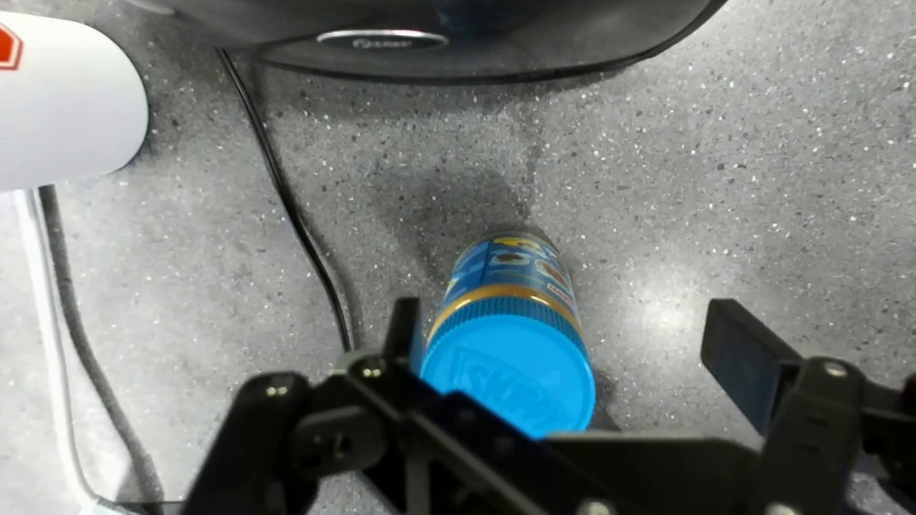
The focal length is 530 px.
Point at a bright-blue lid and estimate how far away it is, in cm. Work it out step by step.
Location: (507, 356)
Opposite edges: (443, 323), (595, 399)
Size in the image = √((595 − 443)² + (399 − 323)²) = 170 px
Actual size ≈ 6.9 cm
Distance = focal length × actual size ÷ size in the image = 530 × 6.9 ÷ 170 = 21.5 cm
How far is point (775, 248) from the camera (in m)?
0.312
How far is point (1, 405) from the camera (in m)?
0.411
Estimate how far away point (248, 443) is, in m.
0.091
